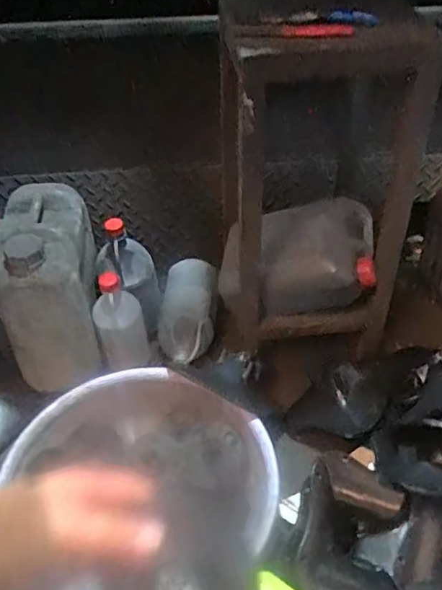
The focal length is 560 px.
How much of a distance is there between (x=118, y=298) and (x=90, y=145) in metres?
0.286

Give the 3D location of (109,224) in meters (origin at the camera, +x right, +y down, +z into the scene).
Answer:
(-0.192, -0.121, 0.965)

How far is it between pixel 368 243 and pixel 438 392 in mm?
252

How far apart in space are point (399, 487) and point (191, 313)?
47.5 cm

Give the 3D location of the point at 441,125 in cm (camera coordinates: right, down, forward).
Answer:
(44.4, -34.2, 111.3)

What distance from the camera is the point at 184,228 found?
1229mm

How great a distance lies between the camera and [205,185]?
1121 mm

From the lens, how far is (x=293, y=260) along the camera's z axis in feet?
2.884

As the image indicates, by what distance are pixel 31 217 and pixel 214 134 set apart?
0.354 meters

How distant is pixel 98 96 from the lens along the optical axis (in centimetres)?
82.7

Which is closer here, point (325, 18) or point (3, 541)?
point (3, 541)

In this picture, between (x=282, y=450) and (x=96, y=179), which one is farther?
(x=96, y=179)

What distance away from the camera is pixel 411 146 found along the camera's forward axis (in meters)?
0.759

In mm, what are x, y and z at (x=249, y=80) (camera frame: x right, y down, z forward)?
(33, -249, 643)

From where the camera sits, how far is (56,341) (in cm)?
93.8

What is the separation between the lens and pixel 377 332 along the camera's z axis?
1.007m

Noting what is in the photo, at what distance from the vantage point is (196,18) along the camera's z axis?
90.1cm

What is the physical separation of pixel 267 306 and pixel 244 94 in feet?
1.216

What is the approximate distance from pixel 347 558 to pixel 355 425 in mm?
194

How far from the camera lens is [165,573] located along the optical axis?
0.813m

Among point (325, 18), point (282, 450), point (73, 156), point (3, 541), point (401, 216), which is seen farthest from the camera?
point (73, 156)

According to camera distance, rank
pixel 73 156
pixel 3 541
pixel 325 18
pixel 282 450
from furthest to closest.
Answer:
pixel 73 156, pixel 282 450, pixel 325 18, pixel 3 541

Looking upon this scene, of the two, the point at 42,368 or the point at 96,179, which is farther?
the point at 96,179
